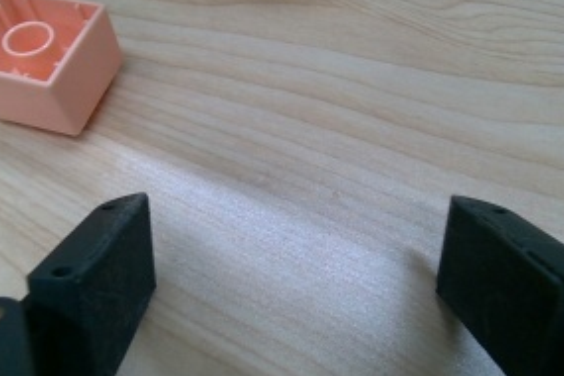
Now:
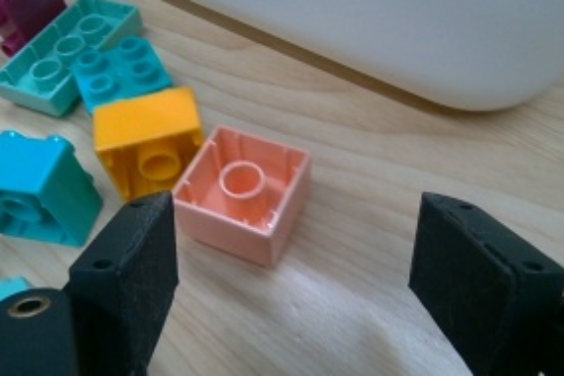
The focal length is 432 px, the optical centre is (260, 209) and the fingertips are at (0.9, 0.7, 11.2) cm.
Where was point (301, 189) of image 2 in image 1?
[95, 41]
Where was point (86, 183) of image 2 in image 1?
out of view
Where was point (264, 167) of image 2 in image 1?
[54, 25]
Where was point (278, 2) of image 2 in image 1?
out of view
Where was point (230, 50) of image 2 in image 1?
out of view
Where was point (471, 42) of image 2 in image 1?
out of view
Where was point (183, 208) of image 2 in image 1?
out of view
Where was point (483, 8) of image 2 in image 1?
out of view
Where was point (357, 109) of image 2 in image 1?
out of view
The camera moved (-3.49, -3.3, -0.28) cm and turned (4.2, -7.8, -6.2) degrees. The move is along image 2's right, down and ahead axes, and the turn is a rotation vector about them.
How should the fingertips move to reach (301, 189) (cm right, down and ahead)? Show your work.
Same point in image 1: (95, 41)
Lens distortion: small
With the camera's turn undone = (95, 41) rotated by (-4.2, 7.8, 6.2) degrees = (179, 69)
Parallax in x = 179 - 301 = -122 px
Pixels from centre = 179 - 260 = -81 px
Depth = (focal length × move right - pixels from centre × move ahead) / parallax = (432 × (-3.49) - (-81) × (-0.28)) / (-122) = (-1507.68 - 22.68) / (-122) = -1530.36 / (-122) = 12.5 cm
Right of the camera = (x - centre x) × depth / focal length = (301 - 260) × 12.5 / 432 = 1.2 cm
Down from the camera = (y - centre y) × depth / focal length = (189 - 209) × 12.5 / 432 = -0.6 cm
Offset = (right, down, depth) - fingertips = (1.2, -0.6, 12.5) - (0.9, 0.7, 11.2) = (0.3, -1.3, 1.3) cm
Would the fingertips close on that exact spot? no
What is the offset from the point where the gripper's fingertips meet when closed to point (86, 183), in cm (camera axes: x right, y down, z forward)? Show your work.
Same point in image 1: out of view, so can't triangulate
Estimated depth ≈ 13.9 cm
Right of the camera = (x - centre x) × depth / focal length = (86 - 260) × 13.9 / 432 = -5.6 cm
Down from the camera = (y - centre y) × depth / focal length = (183 - 209) × 13.9 / 432 = -0.8 cm
Offset = (right, down, depth) - fingertips = (-5.6, -0.8, 13.9) - (0.9, 0.7, 11.2) = (-6.5, -1.5, 2.7) cm
Would the fingertips close on that exact spot? no
